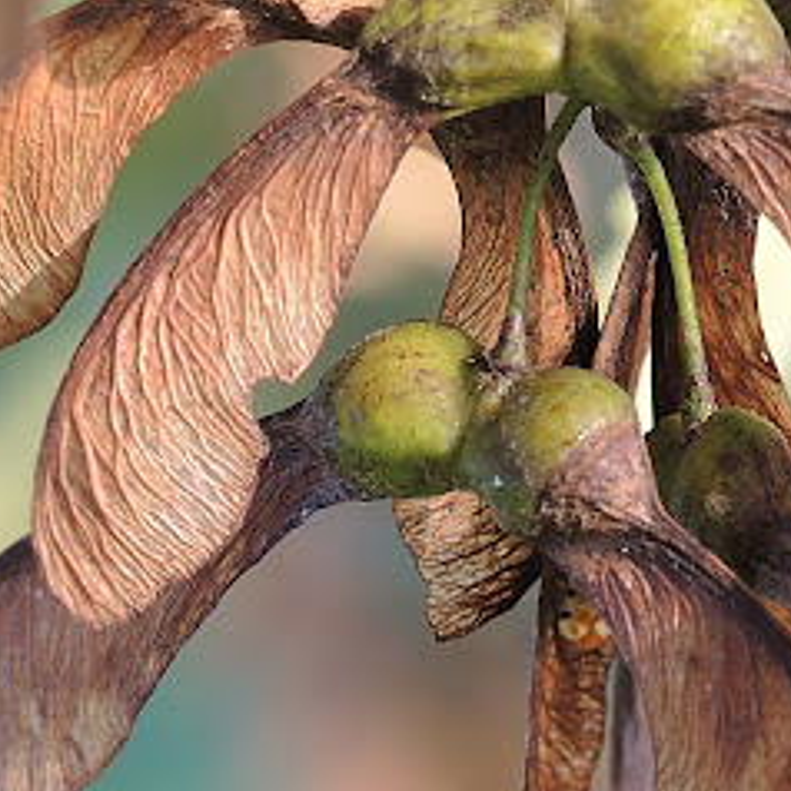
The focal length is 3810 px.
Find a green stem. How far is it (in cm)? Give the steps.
Position in the image: (679, 280)
Edge pixels: (646, 141), (706, 417)
Span in pixels = √((706 − 646)² + (417 − 141)²) = 282 px
True span ≈ 1.1 cm
Distance = focal length × true span / span in pixels = 3810 × 1.1 / 282 = 14.9 cm
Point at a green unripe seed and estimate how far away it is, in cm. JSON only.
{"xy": [666, 34], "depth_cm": 13.4}
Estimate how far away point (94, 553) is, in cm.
13.3
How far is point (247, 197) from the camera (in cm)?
13.6
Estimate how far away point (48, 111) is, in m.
0.143
